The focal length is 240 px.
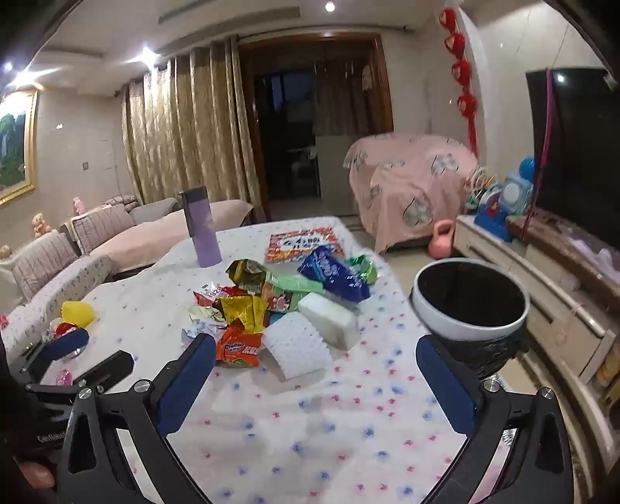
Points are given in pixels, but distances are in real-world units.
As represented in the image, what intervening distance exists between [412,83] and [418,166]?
124.4 centimetres

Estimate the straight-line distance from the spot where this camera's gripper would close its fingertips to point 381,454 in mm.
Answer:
149

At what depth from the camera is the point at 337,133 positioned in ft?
10.609

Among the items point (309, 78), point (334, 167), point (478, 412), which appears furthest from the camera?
point (334, 167)

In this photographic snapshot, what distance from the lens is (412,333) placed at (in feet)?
0.985

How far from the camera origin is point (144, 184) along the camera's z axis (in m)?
2.181

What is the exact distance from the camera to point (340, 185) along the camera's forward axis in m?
3.532

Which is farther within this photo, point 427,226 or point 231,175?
point 231,175

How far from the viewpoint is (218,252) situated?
0.551 meters

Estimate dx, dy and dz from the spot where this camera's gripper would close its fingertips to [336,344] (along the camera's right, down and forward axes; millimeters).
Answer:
(27, 66, 169)

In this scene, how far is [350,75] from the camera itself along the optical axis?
2.353 m

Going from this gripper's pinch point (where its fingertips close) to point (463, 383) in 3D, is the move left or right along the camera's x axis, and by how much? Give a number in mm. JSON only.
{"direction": "right", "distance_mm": 50}

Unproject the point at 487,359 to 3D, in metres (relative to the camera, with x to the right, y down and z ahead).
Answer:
(0.211, 0.114, 0.218)

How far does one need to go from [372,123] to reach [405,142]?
1.580 m

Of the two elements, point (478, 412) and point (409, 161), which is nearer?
point (478, 412)

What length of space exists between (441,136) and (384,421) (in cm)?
234.7

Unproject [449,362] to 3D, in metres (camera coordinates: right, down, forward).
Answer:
(0.052, 0.037, 0.076)

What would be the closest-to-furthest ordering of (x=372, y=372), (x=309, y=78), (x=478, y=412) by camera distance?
(x=478, y=412) → (x=372, y=372) → (x=309, y=78)

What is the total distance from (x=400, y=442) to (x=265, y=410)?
147mm

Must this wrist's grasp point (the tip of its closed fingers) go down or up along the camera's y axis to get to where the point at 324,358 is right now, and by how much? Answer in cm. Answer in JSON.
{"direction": "down", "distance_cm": 6.6}

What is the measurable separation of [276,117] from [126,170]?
91.53 inches

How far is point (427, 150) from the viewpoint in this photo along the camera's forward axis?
61.01 inches

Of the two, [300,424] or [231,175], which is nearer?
[300,424]

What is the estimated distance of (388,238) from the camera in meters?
1.429

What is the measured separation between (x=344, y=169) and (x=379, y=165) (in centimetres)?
178.9

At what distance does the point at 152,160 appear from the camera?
207.1 cm

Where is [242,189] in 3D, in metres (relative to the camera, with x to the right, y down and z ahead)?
(-0.716, -0.751, 2.205)
